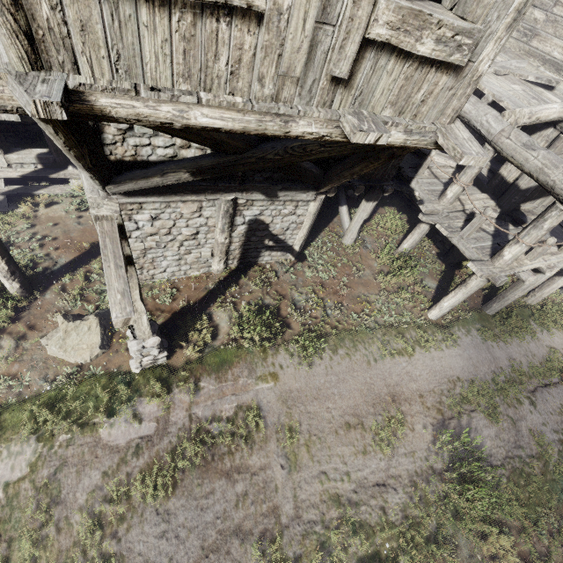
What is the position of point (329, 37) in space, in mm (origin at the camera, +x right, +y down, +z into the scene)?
(445, -2265, 2611)

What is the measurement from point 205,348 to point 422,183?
8420mm

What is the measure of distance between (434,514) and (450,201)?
26.3 feet

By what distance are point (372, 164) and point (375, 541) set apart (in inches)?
289

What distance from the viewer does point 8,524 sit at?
4.84 metres

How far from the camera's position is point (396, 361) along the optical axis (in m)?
7.84

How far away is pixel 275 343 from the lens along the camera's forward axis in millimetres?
7574

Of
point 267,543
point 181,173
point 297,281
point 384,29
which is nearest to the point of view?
point 384,29

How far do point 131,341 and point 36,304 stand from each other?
346cm

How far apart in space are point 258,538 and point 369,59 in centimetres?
762

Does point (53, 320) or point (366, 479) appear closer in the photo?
point (366, 479)

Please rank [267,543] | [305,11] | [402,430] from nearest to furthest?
[305,11]
[267,543]
[402,430]

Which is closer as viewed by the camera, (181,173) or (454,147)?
(454,147)

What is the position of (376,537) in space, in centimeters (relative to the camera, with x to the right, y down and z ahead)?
(193, 516, 569)

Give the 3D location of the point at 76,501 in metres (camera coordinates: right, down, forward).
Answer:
(-3.75, 4.02, 5.14)

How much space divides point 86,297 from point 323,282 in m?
6.75

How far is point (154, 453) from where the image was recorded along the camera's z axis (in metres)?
5.70

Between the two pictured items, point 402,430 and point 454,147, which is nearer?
point 454,147

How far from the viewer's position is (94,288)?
25.0 feet

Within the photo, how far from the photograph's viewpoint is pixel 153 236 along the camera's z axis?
6.68 metres

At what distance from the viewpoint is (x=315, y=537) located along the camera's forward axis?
17.9 feet

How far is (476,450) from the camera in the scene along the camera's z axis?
697 centimetres

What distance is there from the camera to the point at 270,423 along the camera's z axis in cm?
639
